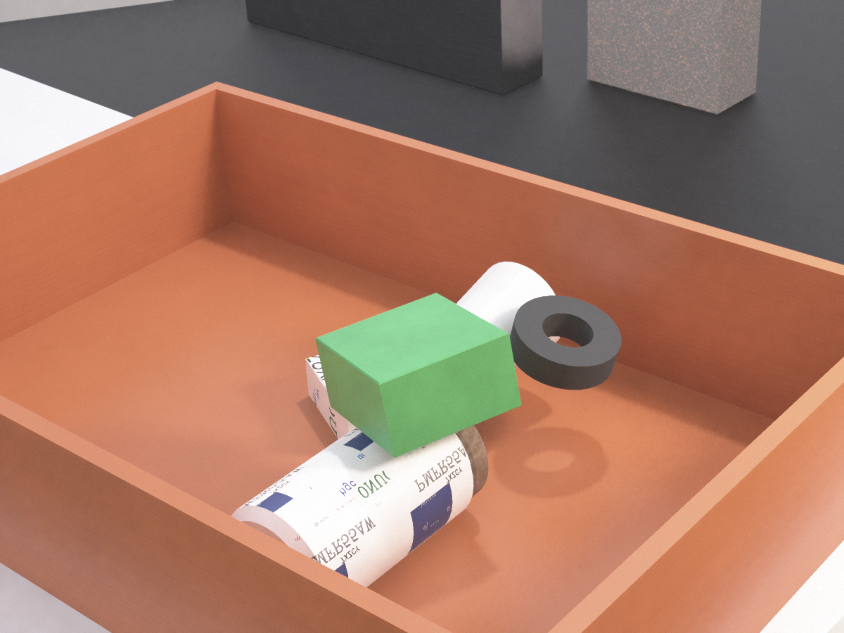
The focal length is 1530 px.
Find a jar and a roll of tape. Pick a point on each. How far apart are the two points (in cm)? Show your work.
Jar: at (369, 501), depth ≈ 81.9 cm
Roll of tape: at (559, 358), depth ≈ 90.9 cm
Gap in the image plane ≈ 13.3 cm
Depth gap = 90.9 - 81.9 = 9.0 cm
Total distance = sqrt(gap in the image plane^2 + depth gap^2) = sqrt(13.3^2 + 9.0^2) = 16.1 cm
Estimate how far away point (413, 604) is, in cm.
84.2
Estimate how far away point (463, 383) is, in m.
0.829
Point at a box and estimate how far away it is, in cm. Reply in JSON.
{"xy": [418, 373], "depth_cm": 81.4}
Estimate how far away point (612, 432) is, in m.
0.976
